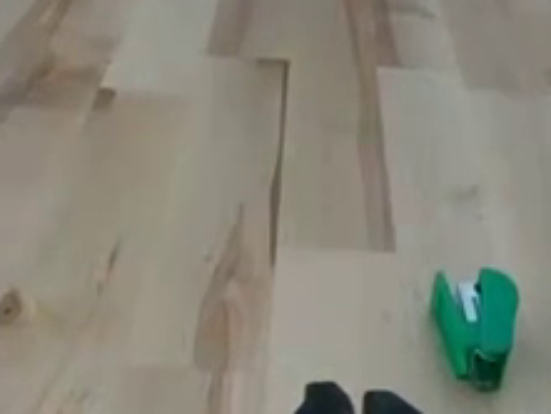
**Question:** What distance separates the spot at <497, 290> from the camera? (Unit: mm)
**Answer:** 226mm.

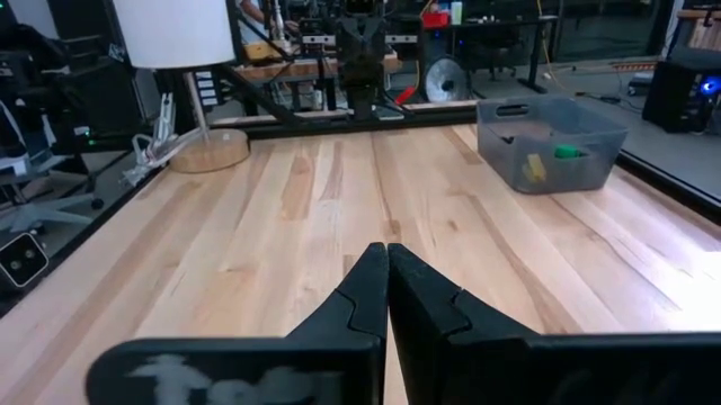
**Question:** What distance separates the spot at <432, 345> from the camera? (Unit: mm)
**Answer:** 68mm.

